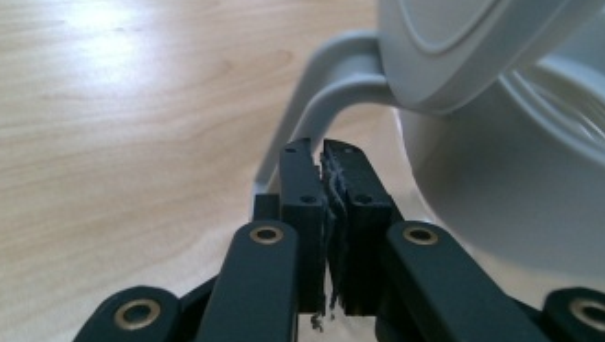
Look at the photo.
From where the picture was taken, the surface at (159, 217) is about 156 millimetres away.
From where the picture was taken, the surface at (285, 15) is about 278 millimetres away.
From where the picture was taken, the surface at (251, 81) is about 223 millimetres away.
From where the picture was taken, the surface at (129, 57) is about 207 millimetres away.
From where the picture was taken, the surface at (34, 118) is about 167 millimetres away.
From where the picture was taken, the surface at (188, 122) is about 191 millimetres away.
